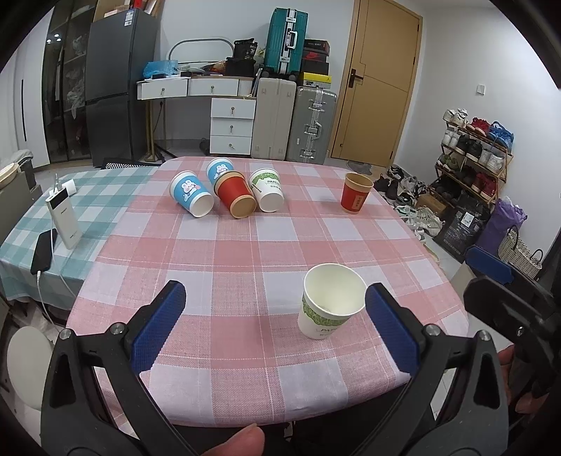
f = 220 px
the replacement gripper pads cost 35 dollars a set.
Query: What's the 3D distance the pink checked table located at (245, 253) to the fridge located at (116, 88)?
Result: 2.248 meters or so.
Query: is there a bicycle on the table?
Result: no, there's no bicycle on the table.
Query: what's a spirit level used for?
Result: it's used to check whether a surface is perfectly horizontal or vertical.
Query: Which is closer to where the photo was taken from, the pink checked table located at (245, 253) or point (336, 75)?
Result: The pink checked table located at (245, 253), it seems.
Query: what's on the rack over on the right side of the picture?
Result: it's holding pairs of shoes.
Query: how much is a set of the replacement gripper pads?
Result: 35 dollars
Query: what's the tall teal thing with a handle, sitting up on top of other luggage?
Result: it's a suitcase.
